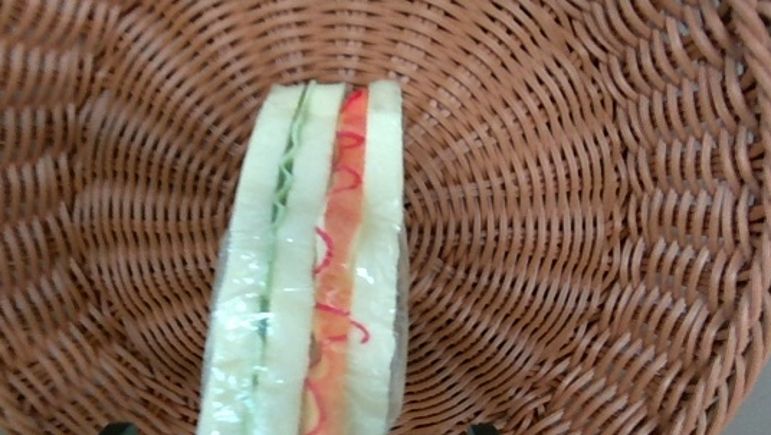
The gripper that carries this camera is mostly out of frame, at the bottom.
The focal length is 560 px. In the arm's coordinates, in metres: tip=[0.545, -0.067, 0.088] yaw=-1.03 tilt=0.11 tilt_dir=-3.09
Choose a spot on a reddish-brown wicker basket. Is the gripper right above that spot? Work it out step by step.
Reddish-brown wicker basket: at (594, 58)
Spot straight below the gripper: (306, 432)
Gap right in the picture ≈ 0.100 m
Gap up in the picture ≈ 0.108 m
Picture right, in the arm's axes = (cos(yaw), sin(yaw)) = (cos(-1.03), sin(-1.03)) = (0.515, -0.857)
Picture up, in the arm's axes = (-sin(yaw), cos(yaw)) = (0.857, 0.515)
Move = gap right × picture right + gap up × picture up = 0.100 × (0.515, -0.857) + 0.108 × (0.857, 0.515) = (0.144, -0.030) m
Target = tip + move = (0.545, -0.067) + (0.144, -0.030) = (0.689, -0.097) m
Length of the move = √(0.144² + (-0.030)²) = 0.147 m
Lined up (within 0.02 m)? 0.147 ≥ 0.02, so no
